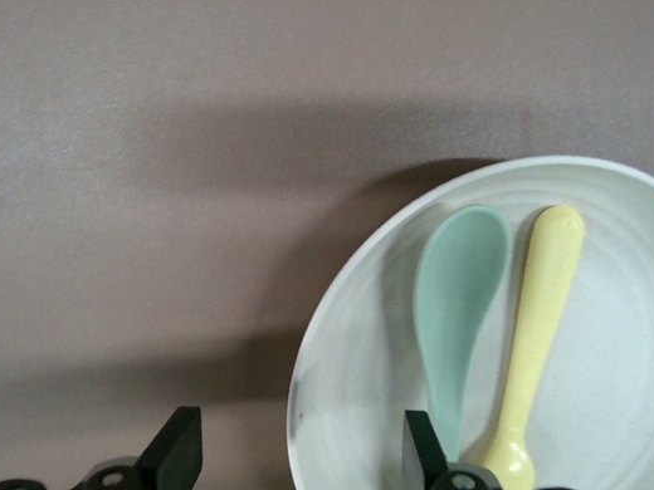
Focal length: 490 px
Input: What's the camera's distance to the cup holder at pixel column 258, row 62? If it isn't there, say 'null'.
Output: null
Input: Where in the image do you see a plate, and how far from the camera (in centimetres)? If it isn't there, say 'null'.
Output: column 643, row 383, 22.8 cm
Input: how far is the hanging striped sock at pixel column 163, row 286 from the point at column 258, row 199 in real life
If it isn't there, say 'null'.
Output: null
